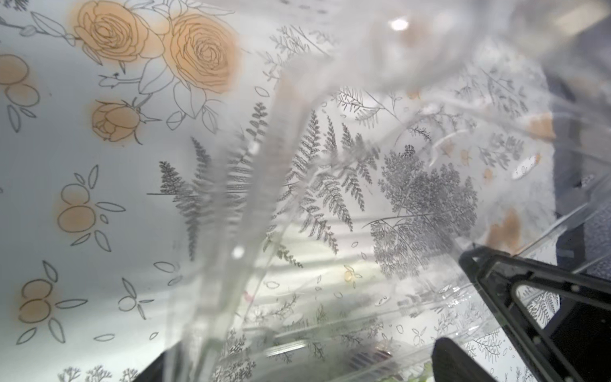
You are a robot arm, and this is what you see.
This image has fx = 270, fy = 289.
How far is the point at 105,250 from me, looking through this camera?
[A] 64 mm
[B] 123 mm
B

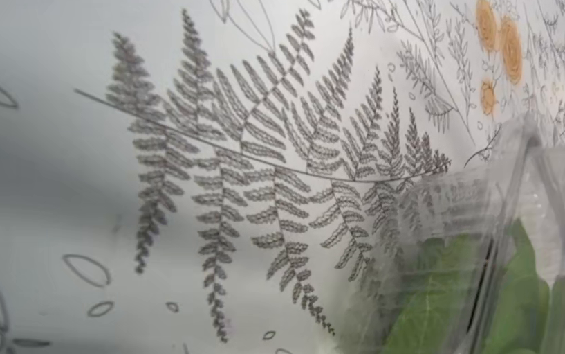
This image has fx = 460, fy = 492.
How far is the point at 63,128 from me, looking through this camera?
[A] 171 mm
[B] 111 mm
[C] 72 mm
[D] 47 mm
B

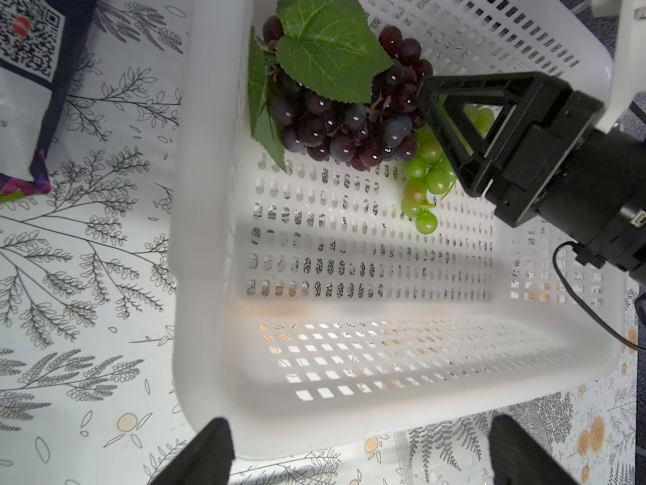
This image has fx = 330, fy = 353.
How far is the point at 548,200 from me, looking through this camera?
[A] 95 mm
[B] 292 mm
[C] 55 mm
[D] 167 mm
D

